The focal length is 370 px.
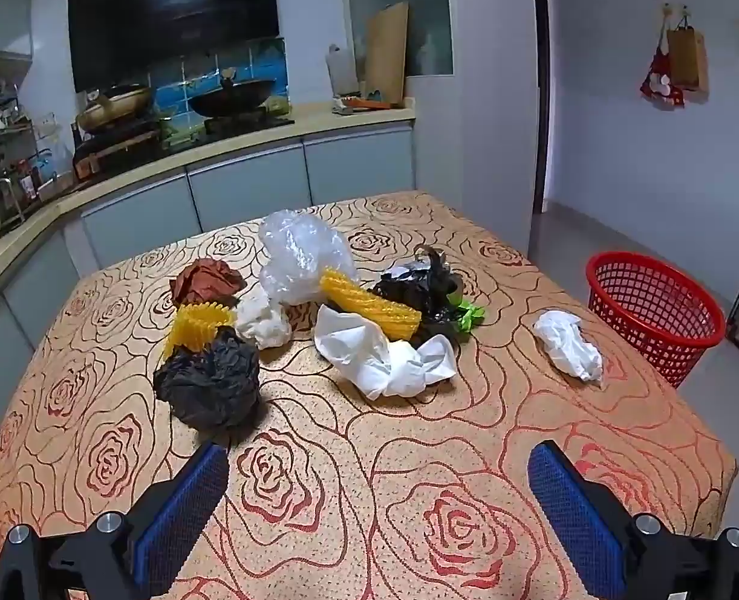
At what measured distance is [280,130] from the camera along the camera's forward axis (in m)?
1.025

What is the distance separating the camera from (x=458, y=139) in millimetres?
1002

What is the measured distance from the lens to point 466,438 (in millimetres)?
224

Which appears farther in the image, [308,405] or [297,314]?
[297,314]

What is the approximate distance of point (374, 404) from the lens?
0.256m

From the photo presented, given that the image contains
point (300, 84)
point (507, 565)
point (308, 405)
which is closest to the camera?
point (507, 565)

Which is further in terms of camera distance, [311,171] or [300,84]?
[300,84]

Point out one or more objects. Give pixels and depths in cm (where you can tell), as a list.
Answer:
- black crumpled bag (210,379): 21.6 cm
- brown wad (207,279): 36.0 cm
- rose-patterned table (437,546): 16.4 cm
- kitchen counter (147,176): 91.0 cm
- clear plastic bag (304,255)
- lone white wad (567,342): 25.1 cm

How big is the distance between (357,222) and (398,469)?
40.2 cm

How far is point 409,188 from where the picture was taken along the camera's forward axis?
4.244 feet

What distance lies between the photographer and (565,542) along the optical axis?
0.072m

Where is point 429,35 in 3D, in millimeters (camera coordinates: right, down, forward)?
(177, -831, 937)

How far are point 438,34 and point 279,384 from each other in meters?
1.086

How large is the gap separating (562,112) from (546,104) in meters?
0.120

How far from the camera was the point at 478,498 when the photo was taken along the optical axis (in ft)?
0.612

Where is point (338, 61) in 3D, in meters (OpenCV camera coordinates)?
(-0.139, -1.061, 1.398)

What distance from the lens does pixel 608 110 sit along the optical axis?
166.5cm

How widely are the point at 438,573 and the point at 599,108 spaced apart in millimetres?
2449
